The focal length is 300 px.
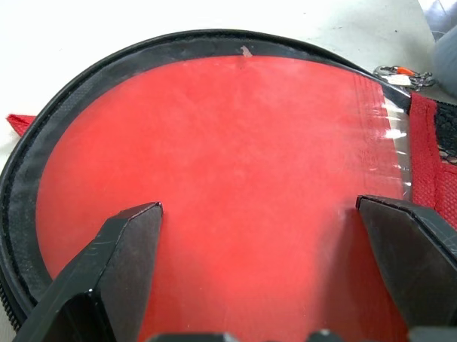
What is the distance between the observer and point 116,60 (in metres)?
0.146

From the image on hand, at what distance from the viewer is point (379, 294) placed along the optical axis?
91 millimetres

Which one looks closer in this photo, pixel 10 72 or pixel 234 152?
pixel 234 152

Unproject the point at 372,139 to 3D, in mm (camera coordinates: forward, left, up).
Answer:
(124, -61, 14)

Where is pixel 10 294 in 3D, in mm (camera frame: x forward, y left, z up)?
(87, 64, -37)

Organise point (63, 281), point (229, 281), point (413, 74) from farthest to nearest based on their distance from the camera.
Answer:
point (413, 74), point (229, 281), point (63, 281)

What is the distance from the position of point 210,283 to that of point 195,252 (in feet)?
0.039

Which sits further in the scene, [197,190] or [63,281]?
[197,190]

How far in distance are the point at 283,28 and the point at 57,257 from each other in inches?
7.74

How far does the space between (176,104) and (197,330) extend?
0.302ft

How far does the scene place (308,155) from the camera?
0.121 metres

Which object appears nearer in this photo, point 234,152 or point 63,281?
point 63,281

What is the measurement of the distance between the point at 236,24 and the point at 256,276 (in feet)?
0.589

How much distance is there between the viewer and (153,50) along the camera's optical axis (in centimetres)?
15.0

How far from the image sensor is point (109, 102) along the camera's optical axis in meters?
0.133

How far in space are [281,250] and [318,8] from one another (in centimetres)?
20.4

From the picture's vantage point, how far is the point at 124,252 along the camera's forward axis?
7.1 centimetres

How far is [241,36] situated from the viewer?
0.157 m

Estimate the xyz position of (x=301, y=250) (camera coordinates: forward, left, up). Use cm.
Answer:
(10.1, -2.5, -2.7)

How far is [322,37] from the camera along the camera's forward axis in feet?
0.674

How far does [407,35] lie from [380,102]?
11.7 cm

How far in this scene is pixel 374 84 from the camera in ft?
0.455

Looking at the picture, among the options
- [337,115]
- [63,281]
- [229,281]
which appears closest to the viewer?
[63,281]
